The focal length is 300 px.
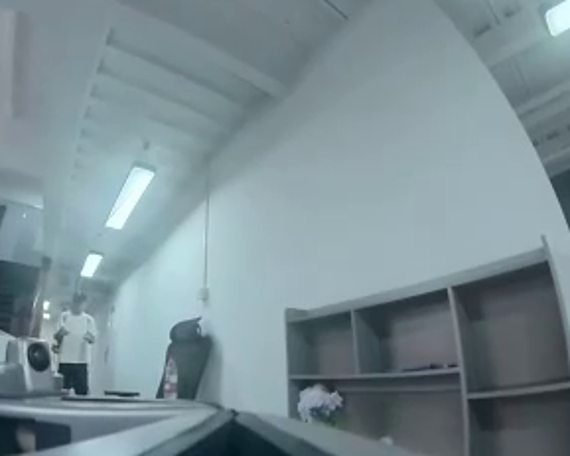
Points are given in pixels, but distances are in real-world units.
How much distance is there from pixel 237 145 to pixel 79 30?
1.274 meters

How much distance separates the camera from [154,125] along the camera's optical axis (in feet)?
7.139

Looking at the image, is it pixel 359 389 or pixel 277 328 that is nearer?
pixel 359 389

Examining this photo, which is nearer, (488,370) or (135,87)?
(488,370)

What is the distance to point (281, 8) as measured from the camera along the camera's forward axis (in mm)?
1561

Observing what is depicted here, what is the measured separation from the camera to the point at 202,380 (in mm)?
1676

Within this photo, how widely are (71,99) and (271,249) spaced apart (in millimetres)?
1717

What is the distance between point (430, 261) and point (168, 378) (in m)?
1.310

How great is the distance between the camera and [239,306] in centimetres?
160.1

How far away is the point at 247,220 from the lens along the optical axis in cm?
179.5

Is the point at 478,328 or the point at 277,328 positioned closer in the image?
the point at 478,328

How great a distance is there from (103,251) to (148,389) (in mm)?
2092

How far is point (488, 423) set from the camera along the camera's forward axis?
23.64 inches

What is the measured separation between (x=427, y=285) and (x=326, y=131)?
3.211 feet

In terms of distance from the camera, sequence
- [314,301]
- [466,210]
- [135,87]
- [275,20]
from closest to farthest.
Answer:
[466,210], [314,301], [275,20], [135,87]

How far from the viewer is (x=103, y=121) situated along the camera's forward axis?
2048mm

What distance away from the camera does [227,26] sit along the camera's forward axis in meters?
1.619

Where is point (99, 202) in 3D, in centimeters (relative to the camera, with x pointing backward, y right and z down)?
(-277.8, -191.7, -31.0)

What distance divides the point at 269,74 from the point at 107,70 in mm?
1083

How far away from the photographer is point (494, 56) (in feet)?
5.312

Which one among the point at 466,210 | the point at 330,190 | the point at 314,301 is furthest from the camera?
the point at 330,190

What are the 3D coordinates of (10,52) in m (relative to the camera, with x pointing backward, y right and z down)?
(-1.536, -1.944, -1.380)

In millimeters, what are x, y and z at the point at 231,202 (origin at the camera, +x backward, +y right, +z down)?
(-2008, -359, -178)
